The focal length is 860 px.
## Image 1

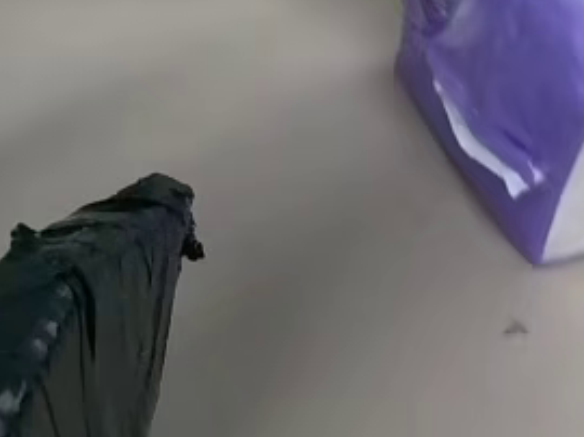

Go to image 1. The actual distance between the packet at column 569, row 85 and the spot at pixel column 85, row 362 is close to 20 centimeters.
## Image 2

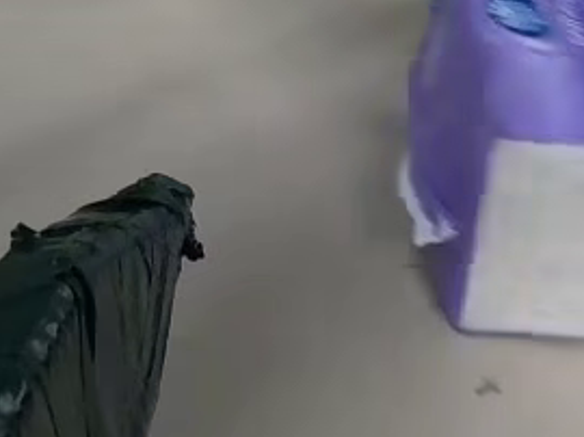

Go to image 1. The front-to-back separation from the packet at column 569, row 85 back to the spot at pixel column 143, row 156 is 5 centimeters.
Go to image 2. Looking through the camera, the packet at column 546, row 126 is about 23 centimeters away.
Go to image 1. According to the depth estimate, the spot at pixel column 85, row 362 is 7 centimeters from the camera.
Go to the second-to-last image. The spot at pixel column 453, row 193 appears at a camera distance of 30 centimeters.
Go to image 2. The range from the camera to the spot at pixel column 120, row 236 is 9 centimeters.
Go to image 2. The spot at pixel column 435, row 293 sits 29 centimeters from the camera.
